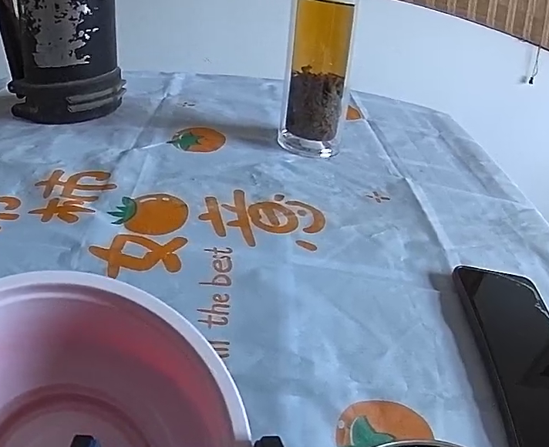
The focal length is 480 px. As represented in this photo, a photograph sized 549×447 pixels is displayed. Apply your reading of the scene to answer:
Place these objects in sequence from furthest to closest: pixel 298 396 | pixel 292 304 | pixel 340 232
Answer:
pixel 340 232
pixel 292 304
pixel 298 396

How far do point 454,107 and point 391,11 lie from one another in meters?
0.449

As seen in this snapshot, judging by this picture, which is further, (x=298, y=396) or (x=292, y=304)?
(x=292, y=304)

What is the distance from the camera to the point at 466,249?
1.196 ft

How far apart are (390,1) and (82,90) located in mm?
1484

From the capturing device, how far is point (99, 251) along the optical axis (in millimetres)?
288

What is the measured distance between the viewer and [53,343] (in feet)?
0.443

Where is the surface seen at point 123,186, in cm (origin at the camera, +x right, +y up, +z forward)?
(-11.8, 3.2, 36.5)

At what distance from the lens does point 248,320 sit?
0.844 ft

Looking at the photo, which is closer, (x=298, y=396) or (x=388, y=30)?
(x=298, y=396)

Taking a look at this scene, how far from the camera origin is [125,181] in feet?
1.224

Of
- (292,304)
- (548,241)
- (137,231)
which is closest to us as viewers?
(292,304)

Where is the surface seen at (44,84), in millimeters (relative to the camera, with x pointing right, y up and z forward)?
(-237, 162, 458)

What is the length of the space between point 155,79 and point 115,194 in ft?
1.160

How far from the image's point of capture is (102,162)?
0.397 meters

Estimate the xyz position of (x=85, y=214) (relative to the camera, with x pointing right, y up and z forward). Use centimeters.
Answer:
(-13.3, 1.0, 32.0)

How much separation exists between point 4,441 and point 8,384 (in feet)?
0.067

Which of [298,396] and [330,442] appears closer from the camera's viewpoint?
[330,442]

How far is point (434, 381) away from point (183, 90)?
493 mm

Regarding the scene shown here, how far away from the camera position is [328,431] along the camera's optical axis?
0.202m

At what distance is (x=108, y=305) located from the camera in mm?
133

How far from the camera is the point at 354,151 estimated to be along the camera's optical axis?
0.496m

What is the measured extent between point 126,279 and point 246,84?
45.7 centimetres
